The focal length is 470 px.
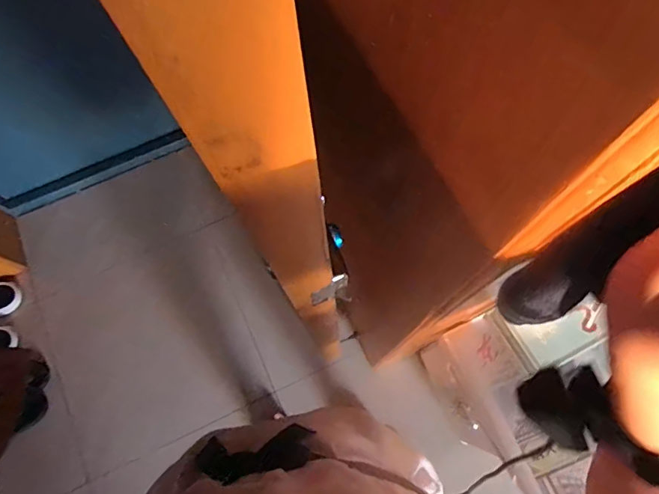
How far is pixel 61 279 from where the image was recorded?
4.745 feet

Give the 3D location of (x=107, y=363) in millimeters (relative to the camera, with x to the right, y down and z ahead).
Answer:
(-685, 360, 1450)

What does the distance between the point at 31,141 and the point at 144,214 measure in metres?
0.380

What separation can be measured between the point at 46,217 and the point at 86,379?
0.518m

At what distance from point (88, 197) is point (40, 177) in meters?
0.151

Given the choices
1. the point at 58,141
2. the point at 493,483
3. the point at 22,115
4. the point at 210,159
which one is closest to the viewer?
the point at 210,159

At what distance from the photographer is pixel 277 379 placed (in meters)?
1.360

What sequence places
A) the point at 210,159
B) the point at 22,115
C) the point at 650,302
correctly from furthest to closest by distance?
the point at 22,115 → the point at 210,159 → the point at 650,302

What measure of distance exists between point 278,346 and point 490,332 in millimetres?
830

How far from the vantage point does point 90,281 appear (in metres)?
1.486

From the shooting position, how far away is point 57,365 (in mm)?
1403

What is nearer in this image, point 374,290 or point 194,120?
point 194,120

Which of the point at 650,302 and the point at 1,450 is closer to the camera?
the point at 650,302

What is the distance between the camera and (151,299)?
1.531m

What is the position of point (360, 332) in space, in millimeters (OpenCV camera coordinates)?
(88, 244, 1326)

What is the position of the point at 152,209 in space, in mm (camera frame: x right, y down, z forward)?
(-581, -121, 1542)

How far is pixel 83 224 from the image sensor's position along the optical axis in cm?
148.5

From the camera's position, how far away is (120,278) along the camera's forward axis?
1.525 m

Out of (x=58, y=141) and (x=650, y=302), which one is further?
(x=58, y=141)

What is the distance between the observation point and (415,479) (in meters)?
0.499

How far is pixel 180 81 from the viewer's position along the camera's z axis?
0.465 ft

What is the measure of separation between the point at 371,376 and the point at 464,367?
2.149ft

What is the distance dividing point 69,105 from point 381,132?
2.697 ft
